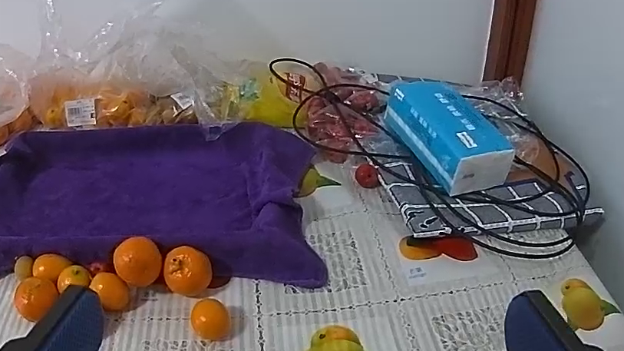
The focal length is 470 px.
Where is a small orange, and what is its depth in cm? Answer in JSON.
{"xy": [135, 259], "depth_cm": 37.4}
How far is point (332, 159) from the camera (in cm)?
58.2
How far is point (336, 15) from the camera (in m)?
0.707
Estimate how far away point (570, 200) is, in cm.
50.2
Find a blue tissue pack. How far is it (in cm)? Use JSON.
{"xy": [463, 151], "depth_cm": 48.1}
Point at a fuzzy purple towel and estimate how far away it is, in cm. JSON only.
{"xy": [71, 193], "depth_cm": 50.6}
